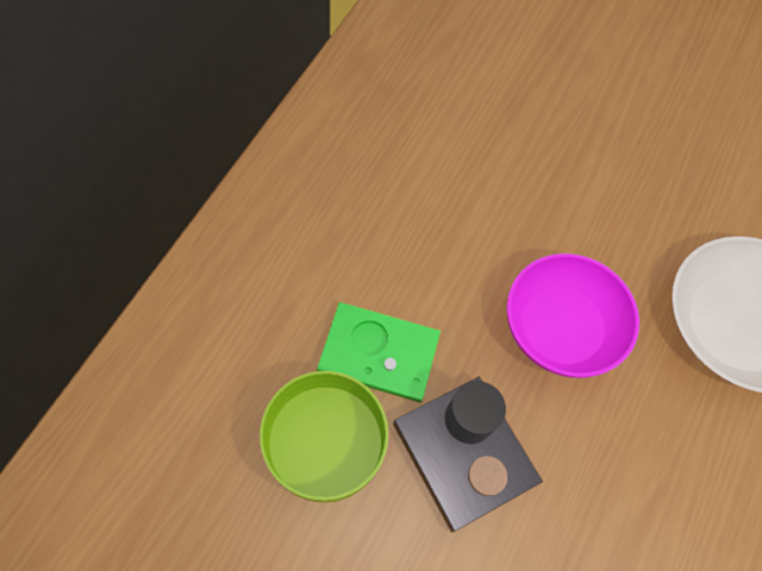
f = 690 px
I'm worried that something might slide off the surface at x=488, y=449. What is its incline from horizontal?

Around 0 deg.

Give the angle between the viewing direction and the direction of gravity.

Around 23 deg.

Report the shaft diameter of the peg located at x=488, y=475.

Around 2.5 cm.

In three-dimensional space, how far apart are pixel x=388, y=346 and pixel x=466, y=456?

Around 9.3 cm.

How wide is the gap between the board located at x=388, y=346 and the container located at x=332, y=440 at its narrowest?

Around 0.6 cm.

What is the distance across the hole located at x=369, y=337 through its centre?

Around 2.7 cm.

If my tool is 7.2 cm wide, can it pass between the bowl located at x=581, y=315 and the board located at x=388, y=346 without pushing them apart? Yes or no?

No.

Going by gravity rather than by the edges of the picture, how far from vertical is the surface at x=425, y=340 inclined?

Around 90 deg.

